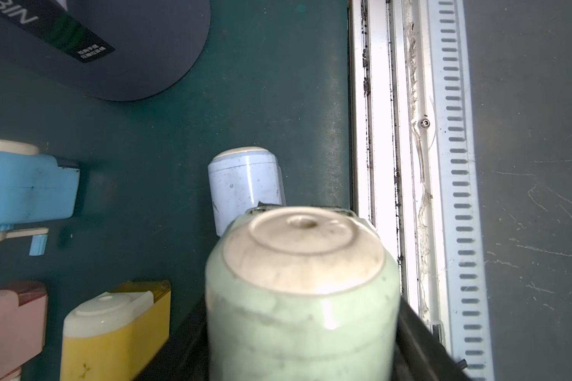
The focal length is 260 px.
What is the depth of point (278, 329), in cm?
5.6
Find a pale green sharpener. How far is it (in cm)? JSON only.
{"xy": [304, 283], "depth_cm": 5.9}
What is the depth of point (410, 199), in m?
0.275
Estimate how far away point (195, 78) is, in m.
0.296
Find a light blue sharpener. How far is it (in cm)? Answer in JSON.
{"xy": [1, 186], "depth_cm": 20.9}
